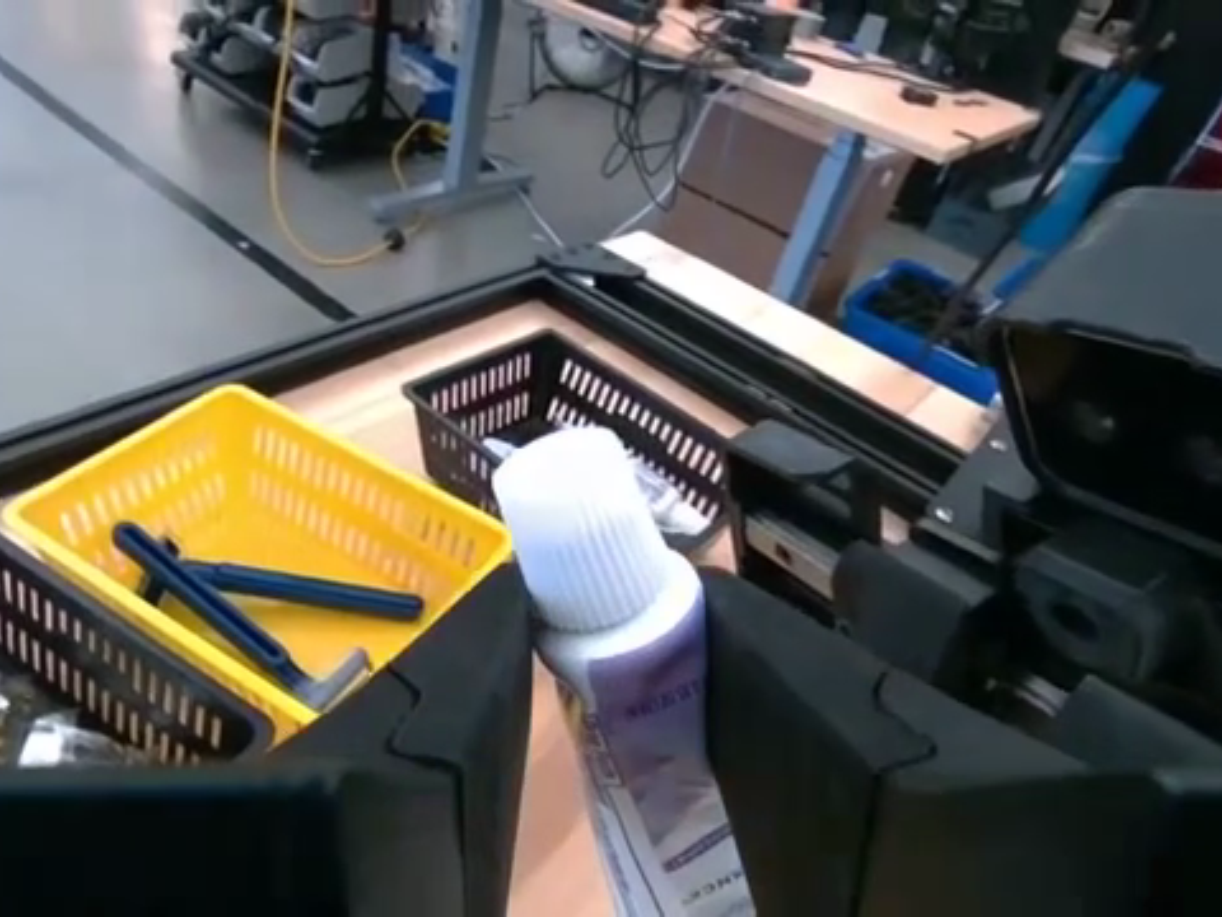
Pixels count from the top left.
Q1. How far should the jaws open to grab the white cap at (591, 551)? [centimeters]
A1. 1.6 centimeters

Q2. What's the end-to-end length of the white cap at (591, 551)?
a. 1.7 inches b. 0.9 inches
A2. b.

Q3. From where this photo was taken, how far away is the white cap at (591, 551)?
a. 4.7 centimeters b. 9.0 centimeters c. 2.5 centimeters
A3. b.

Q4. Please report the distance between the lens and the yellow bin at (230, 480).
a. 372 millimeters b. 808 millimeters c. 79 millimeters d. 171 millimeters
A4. a.

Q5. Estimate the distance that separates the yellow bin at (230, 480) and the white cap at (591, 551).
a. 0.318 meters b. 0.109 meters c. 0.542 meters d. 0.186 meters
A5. a.

